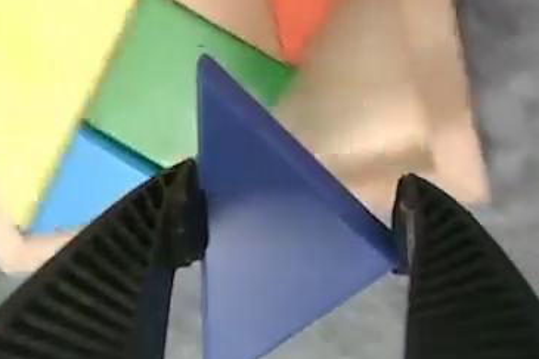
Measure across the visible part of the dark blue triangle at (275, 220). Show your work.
True size ≈ 3.1 cm
Edge pixels: (207, 223), (376, 218)
Size in pixels = √((376 - 207)² + (223 - 218)²) = 169 px
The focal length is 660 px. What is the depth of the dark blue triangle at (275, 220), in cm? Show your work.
Depth = focal length × true size / size in pixels = 660 × 3.1 / 169 = 12.1 cm
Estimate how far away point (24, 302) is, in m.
0.09
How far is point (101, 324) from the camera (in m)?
0.09
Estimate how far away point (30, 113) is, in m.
0.15
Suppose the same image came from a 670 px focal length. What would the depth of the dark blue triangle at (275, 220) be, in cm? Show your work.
Depth = focal length × true size / size in pixels = 670 × 3.1 / 169 = 12.3 cm
